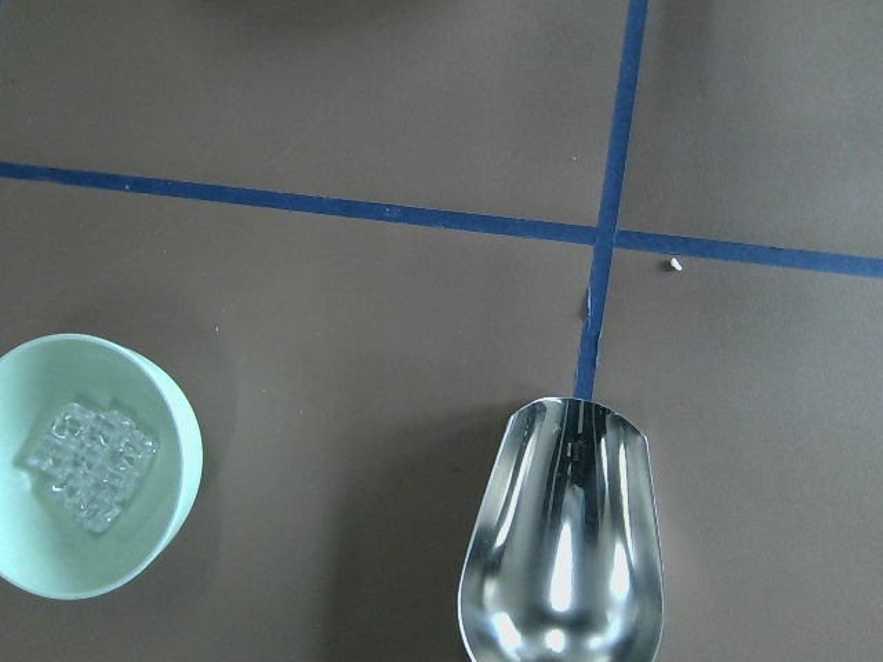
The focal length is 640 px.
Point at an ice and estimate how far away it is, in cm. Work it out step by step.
Pixel: (93, 454)
Edge pixels: (48, 428), (133, 494)
Size in the image = √((133 − 48)² + (494 − 428)²) = 108 px
Real size ≈ 6.4 cm
Distance from the camera = focal length × real size ÷ size in the image = 640 × 6.4 ÷ 108 = 37.9 cm
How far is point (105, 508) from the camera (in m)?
0.371
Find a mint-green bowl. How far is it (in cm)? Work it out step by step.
Pixel: (50, 557)
Edge pixels: (101, 339), (101, 593)
Size in the image = 593 − 339 = 254 px
Real size ≈ 13.4 cm
Distance from the camera = focal length × real size ÷ size in the image = 640 × 13.4 ÷ 254 = 33.8 cm
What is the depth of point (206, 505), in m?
0.375
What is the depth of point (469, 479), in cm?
35.3
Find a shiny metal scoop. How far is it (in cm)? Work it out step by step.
Pixel: (562, 571)
Edge pixels: (473, 530), (657, 530)
Size in the image = 657 − 473 = 184 px
Real size ≈ 9.2 cm
Distance from the camera = focal length × real size ÷ size in the image = 640 × 9.2 ÷ 184 = 32.0 cm
